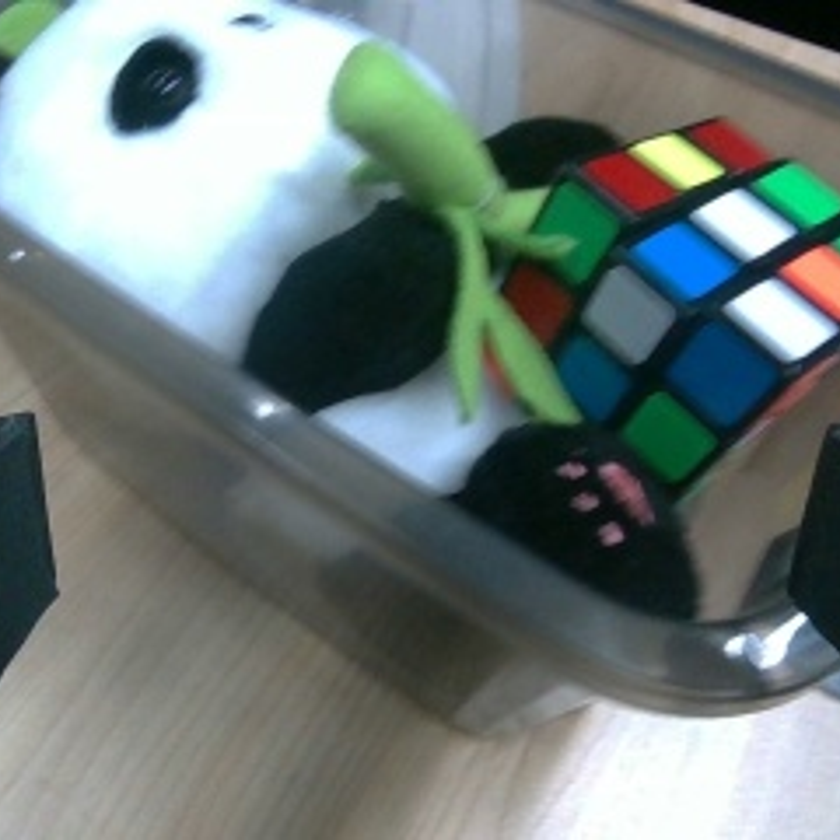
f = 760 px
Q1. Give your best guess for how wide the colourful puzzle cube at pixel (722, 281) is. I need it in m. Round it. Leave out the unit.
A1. 0.06

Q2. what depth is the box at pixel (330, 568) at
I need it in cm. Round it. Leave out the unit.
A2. 17

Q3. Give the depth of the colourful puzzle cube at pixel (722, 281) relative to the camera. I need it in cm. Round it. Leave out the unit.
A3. 13

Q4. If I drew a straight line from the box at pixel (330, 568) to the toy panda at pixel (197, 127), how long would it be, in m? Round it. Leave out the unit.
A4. 0.10

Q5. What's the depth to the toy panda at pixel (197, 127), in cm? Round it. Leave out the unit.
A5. 16

